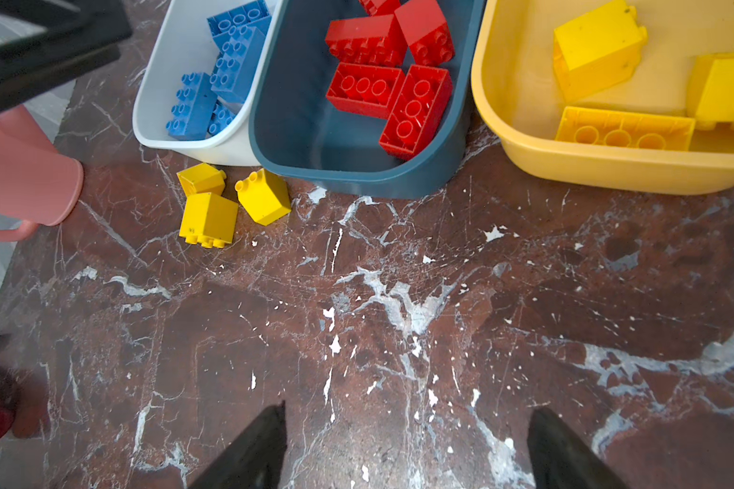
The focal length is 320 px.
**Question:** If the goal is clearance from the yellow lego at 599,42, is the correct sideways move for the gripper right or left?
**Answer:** left

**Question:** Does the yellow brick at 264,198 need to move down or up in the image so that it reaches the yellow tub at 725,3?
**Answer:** up

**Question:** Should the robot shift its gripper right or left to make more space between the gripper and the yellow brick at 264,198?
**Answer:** right

